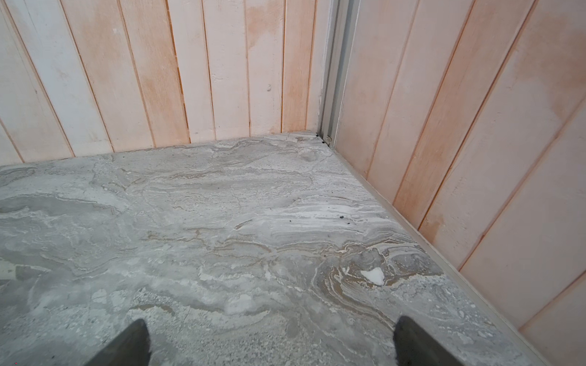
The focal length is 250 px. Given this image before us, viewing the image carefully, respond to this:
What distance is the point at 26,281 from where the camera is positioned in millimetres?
199

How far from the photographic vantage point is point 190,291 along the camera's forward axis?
0.689 feet

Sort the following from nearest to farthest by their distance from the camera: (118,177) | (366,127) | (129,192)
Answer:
1. (129,192)
2. (118,177)
3. (366,127)

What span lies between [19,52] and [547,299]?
680 mm

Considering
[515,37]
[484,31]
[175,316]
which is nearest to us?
[175,316]

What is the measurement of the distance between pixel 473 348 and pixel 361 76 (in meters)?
0.38

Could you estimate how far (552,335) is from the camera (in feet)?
0.80

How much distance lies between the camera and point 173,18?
365mm

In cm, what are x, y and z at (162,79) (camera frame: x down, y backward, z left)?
(-16.3, -39.6, 22.0)

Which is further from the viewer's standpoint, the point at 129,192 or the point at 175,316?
the point at 129,192

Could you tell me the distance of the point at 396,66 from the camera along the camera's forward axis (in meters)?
0.38

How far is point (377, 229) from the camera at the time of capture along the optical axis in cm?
29.4

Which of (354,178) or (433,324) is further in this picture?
(354,178)

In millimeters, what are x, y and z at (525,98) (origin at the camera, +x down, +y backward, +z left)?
(-70, -247, -207)

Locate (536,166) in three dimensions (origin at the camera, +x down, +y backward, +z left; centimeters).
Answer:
(-1.3, -24.4, -21.6)

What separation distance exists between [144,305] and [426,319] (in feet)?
0.78

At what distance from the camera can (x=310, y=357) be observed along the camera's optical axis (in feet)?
0.59

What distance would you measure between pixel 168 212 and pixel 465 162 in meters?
0.35

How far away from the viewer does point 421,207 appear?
363 millimetres

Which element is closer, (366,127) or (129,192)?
(129,192)

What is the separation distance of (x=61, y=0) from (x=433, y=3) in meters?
0.48

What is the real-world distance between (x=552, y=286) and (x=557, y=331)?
0.123 ft

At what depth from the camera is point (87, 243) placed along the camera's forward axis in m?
0.24
